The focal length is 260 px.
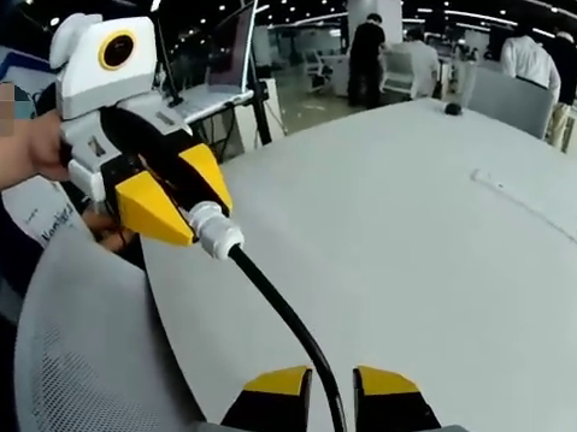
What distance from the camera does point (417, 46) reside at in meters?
1.92

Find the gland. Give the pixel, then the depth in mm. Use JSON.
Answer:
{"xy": [215, 231], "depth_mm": 115}

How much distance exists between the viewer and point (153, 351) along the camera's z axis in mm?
247

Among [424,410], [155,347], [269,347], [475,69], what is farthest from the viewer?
[475,69]

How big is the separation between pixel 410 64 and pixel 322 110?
5.011ft

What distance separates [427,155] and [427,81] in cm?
245.1

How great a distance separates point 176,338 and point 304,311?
155 millimetres

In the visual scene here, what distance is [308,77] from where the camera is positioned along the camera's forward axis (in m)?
4.10

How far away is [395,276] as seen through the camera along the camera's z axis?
26.7 cm

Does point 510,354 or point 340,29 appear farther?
point 340,29

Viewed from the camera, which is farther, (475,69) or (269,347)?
(475,69)

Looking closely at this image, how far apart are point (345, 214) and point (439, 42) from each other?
12.504 ft

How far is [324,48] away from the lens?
14.105 ft

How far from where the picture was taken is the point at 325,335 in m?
0.23

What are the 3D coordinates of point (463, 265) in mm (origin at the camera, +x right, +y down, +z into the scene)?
(213, 57, 256)

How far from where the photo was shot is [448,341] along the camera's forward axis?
7.47 inches

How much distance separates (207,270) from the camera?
1.086 ft

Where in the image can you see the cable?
(286, 306)

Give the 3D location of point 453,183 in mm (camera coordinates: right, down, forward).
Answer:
(297, -68, 394)
